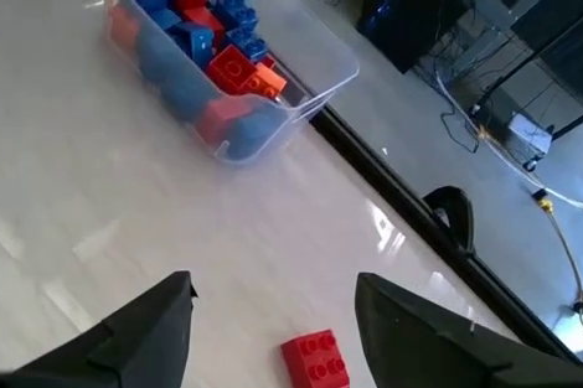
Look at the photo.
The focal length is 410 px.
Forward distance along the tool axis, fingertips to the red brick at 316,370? It's 11.4 centimetres.
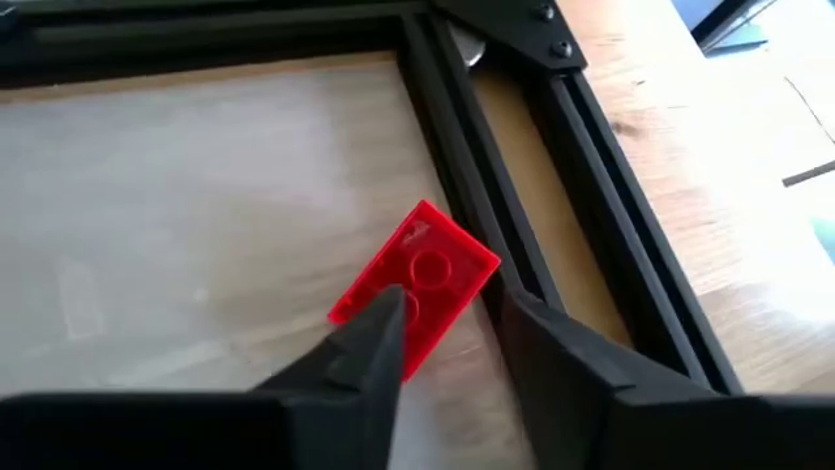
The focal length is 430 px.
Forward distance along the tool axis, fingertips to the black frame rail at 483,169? It's 7.6 centimetres.
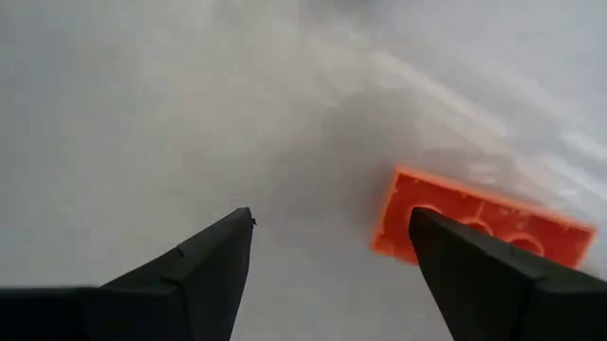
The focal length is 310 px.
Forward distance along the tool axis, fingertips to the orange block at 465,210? It's 1.0 centimetres.
